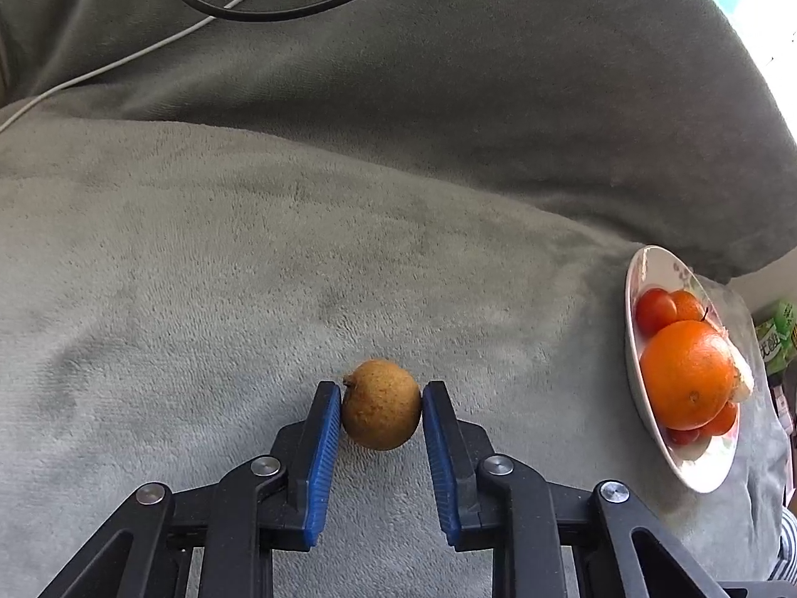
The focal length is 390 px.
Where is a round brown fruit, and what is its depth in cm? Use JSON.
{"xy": [380, 410], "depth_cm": 11.3}
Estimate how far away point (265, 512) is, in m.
0.067
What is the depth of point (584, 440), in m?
0.171
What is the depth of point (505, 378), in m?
0.169
